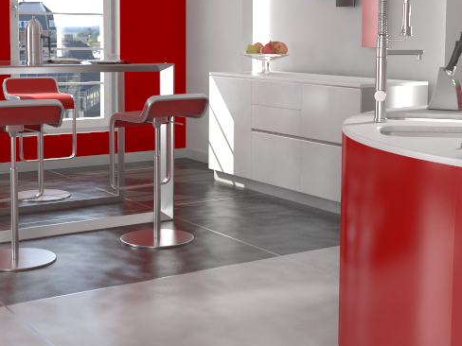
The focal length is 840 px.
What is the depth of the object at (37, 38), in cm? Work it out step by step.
Opposite edges: (33, 17), (34, 65)
Actual span: about 29.6 cm
Apparent span = sqrt((34 - 33)^2 + (65 - 17)^2) = 48 px
Distance = focal length * actual span / apparent span = 840 * 29.6 / 48 = 518.0 cm
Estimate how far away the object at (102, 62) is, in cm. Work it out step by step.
Opposite edges: (87, 62), (121, 62)
Actual span: about 21.3 cm
Apparent span = 121 - 87 = 34 px
Distance = focal length * actual span / apparent span = 840 * 21.3 / 34 = 526.2 cm
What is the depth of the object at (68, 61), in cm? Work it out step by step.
Opposite edges: (49, 60), (81, 61)
Actual span: about 20.3 cm
Apparent span = sqrt((81 - 49)^2 + (61 - 60)^2) = 32 px
Distance = focal length * actual span / apparent span = 840 * 20.3 / 32 = 532.9 cm
